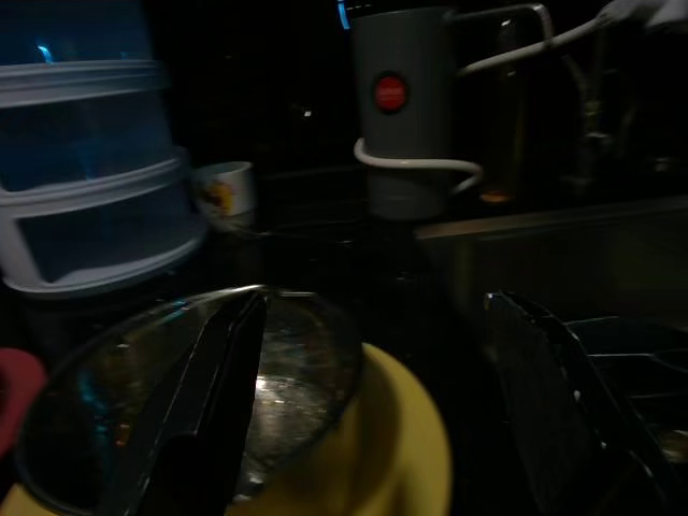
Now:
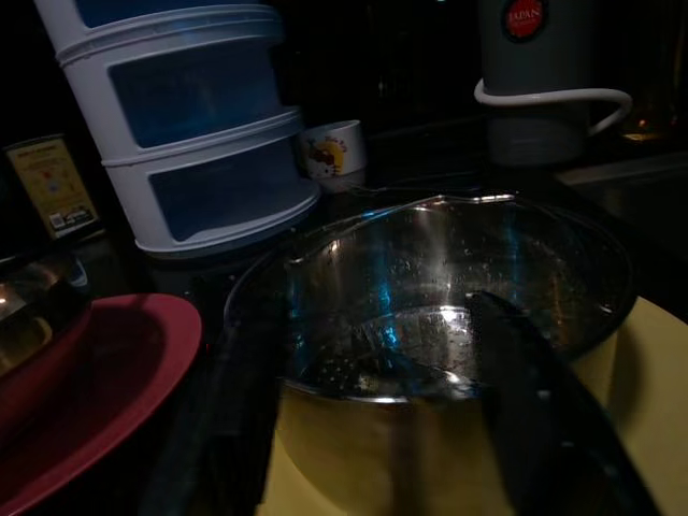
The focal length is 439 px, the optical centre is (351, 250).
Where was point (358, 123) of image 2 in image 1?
[249, 166]
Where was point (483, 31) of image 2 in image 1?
[359, 98]
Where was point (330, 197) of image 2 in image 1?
[220, 235]
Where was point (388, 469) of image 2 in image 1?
out of view
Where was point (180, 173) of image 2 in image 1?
[54, 215]
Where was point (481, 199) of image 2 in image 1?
[299, 289]
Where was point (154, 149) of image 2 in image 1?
[22, 194]
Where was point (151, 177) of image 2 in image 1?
[18, 221]
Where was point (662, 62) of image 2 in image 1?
[507, 140]
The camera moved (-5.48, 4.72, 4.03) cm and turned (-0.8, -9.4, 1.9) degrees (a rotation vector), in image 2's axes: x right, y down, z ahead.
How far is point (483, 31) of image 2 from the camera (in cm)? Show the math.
Match in image 1: (359, 98)
Lens distortion: small
With the camera's turn undone = (359, 98) rotated by (0.8, 9.4, -1.9) degrees = (427, 87)
Parallax in x = 427 − 483 = -56 px
Pixels from centre = 427 − 351 = 76 px
Depth = (focal length × move right − pixels from centre × move ahead) ÷ parallax = (439 × (-5.48) − 76 × 4.03) ÷ (-56) = (-2405.72 − 306.28) ÷ (-56) = -2712 ÷ (-56) = 48.4 cm
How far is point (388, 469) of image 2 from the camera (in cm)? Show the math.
Match in image 1: out of view, so can't triangulate
Depth ≈ 12.2 cm
